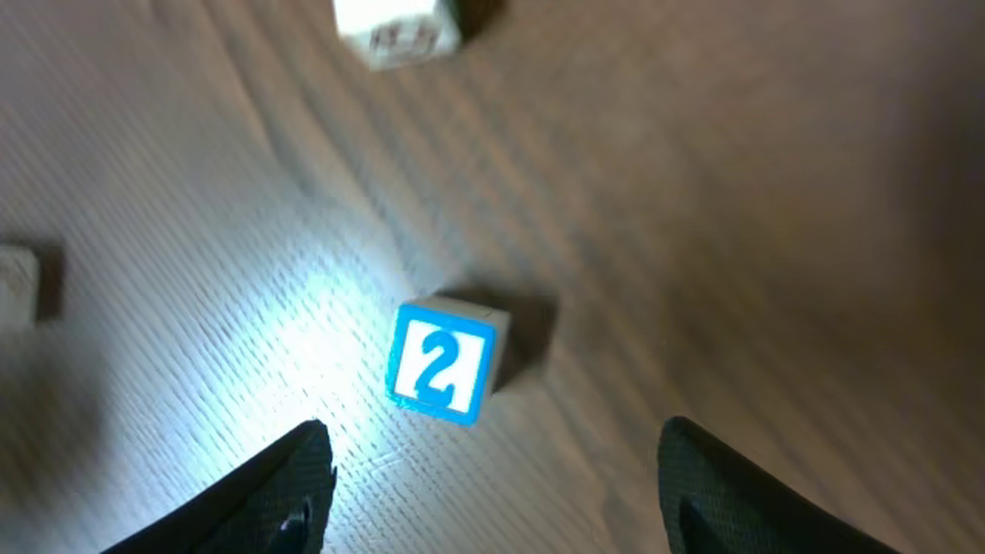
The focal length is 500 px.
Measured along the approach axis, the fingertips are short of the block seen at (450, 331) by 5.1cm.
In the left-right direction, the block seen at (450, 331) is displaced from the claw by 1.1cm left.
